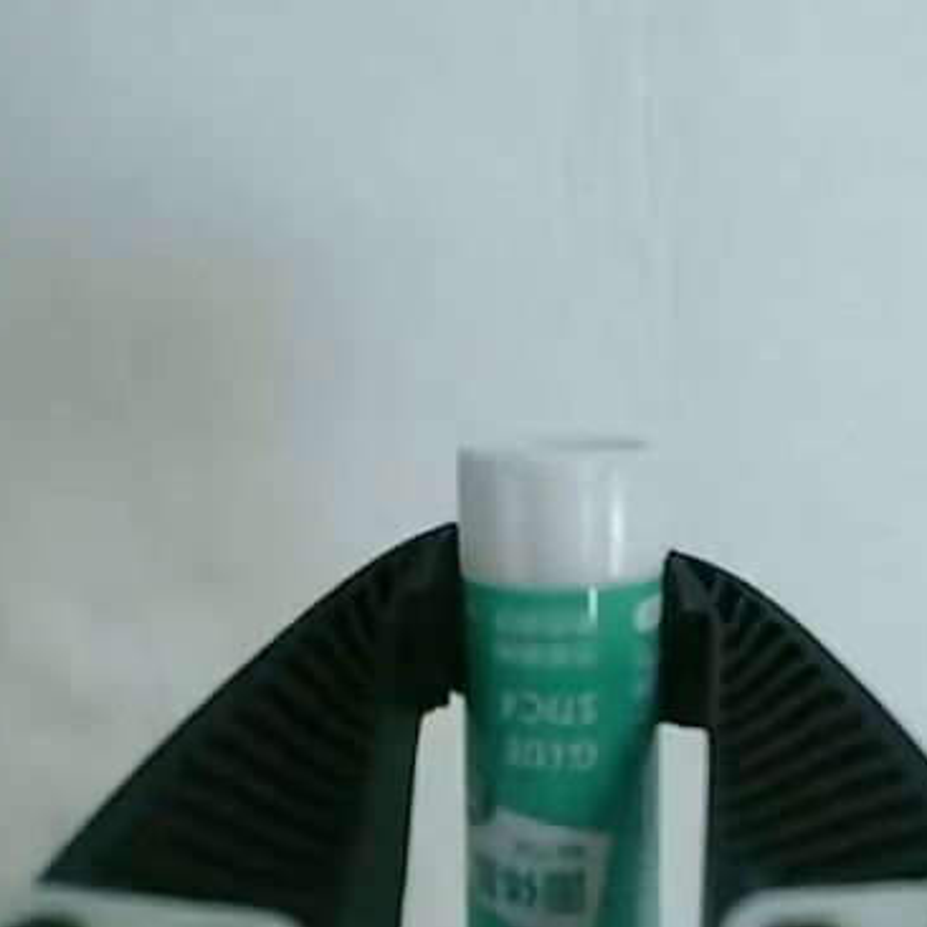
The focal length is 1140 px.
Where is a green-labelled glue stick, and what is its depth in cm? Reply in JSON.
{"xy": [563, 545], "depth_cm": 12.1}
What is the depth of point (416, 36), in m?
0.237
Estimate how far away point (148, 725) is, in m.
0.235
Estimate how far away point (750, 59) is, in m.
0.239
